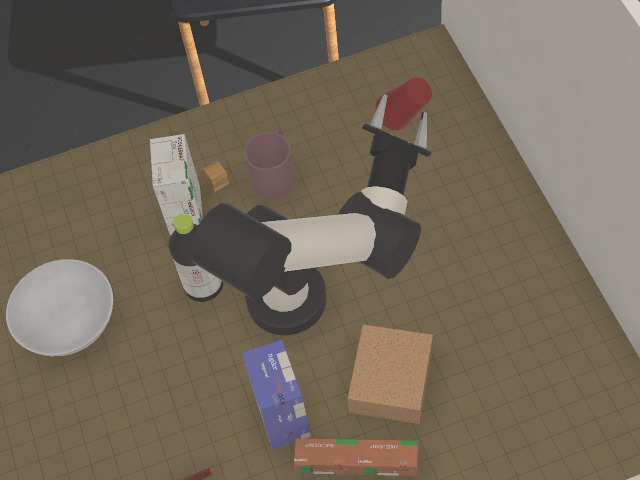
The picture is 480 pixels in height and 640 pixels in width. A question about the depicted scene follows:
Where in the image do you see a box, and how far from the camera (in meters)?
(277, 394), 1.695 meters

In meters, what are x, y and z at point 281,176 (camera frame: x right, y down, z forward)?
(-0.068, -0.113, 2.026)

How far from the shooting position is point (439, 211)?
203.6 centimetres

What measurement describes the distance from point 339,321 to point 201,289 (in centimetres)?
24.0

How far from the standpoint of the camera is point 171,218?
6.562 ft

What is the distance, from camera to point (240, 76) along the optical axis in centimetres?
341.2

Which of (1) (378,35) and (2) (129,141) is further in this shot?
(1) (378,35)

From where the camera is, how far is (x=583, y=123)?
174.8cm

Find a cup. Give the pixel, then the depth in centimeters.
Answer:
(405, 103), 194.6 centimeters

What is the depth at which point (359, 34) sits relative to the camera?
3464 mm

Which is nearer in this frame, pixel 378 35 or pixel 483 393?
pixel 483 393

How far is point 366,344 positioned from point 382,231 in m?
0.185

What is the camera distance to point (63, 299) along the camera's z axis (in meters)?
1.992

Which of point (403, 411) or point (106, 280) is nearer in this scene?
point (403, 411)

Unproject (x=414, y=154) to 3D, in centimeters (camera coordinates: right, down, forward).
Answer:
(16.1, -14.5, 194.4)

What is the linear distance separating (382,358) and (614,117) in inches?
20.67

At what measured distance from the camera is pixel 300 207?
206.2 centimetres

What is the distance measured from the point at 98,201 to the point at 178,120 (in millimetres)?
225

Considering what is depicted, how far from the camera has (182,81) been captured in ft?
11.216
